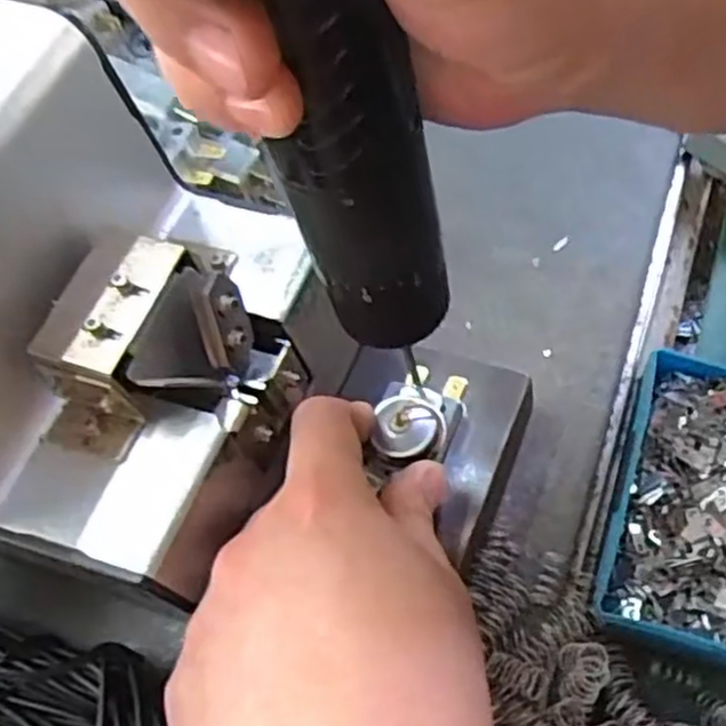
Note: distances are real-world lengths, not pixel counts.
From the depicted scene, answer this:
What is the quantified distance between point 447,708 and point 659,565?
159mm

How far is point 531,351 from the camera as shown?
31.9cm

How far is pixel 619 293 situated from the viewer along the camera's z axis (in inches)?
12.76

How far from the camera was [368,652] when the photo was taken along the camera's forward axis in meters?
0.168

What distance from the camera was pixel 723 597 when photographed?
272 millimetres

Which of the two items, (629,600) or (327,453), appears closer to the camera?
(327,453)

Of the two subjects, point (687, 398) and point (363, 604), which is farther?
point (687, 398)

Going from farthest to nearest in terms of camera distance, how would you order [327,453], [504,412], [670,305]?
[670,305] > [504,412] > [327,453]

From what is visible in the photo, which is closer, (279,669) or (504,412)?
(279,669)

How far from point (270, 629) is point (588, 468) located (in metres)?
0.153

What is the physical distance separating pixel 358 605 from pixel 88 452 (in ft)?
0.341

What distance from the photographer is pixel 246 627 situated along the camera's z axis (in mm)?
188

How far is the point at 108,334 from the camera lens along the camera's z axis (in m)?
0.230

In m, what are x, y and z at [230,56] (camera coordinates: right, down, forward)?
(-0.021, -0.050, 0.141)

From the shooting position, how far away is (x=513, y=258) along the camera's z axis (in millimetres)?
342

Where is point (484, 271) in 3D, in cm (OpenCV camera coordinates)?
(5.2, -3.9, 34.1)

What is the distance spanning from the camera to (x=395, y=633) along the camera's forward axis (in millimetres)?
170

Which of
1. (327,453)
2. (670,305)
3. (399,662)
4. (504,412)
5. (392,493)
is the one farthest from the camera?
(670,305)

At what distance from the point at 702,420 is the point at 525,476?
8.0cm

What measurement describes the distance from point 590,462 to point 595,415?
0.067 feet

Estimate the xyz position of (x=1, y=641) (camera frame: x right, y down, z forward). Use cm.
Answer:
(-11.9, 9.4, 27.9)

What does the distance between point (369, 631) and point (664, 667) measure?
0.155 m

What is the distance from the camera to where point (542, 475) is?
29.1cm
